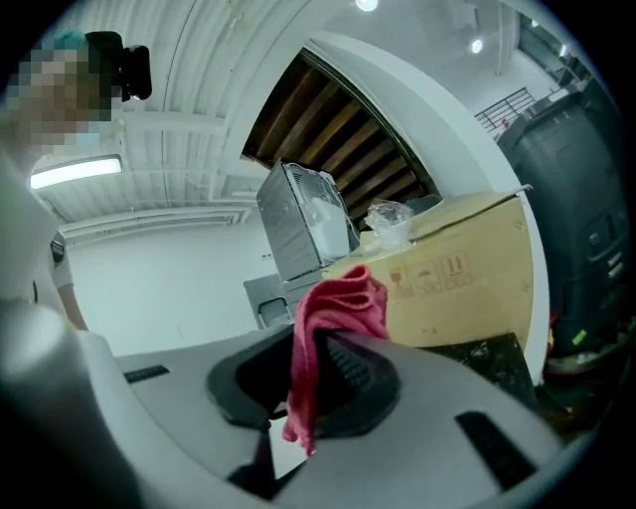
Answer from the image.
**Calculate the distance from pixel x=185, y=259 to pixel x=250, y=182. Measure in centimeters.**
roughly 158.0cm

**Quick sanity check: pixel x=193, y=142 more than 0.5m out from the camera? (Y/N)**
Y

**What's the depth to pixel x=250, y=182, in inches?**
roughly 83.1in

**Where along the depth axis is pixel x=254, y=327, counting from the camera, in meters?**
roughly 2.154m

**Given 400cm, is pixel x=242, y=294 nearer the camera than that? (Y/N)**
Y

